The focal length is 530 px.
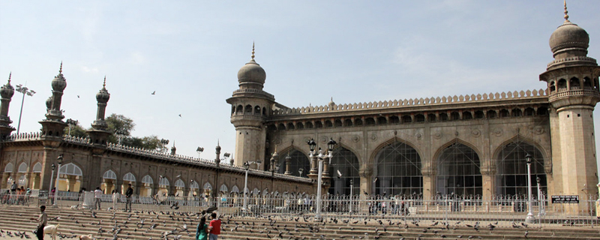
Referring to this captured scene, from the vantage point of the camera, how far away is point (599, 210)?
18.1 metres

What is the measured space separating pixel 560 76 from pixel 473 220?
16.0 meters

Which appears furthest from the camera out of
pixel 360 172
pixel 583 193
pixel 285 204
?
pixel 360 172

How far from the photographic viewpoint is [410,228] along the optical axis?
1296cm

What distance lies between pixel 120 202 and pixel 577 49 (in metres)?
24.5

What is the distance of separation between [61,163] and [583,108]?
25187 millimetres

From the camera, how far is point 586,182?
26594mm

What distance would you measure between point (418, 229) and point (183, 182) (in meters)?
15.4

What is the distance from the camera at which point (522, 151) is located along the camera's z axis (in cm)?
3059

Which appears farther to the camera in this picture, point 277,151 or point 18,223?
point 277,151

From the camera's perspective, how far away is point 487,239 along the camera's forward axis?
1201 cm

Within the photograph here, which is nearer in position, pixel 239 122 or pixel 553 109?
pixel 553 109

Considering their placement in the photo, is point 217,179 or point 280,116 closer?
point 217,179

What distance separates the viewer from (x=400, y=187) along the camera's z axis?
33.3 metres

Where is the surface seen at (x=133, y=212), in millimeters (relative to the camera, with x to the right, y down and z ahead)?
(-5159, 2863, 16359)

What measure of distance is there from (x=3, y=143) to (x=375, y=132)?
70.0ft

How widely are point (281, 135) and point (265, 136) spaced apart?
1163mm

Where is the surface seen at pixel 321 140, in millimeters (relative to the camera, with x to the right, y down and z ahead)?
(1440, 1390, 35656)

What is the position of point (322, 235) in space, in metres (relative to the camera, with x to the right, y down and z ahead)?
(0.55, 2.76, 12.67)

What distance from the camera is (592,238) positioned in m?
11.5

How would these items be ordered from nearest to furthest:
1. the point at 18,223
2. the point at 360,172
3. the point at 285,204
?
the point at 18,223 → the point at 285,204 → the point at 360,172

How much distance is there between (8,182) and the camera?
21.4 m

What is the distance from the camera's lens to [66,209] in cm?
1669
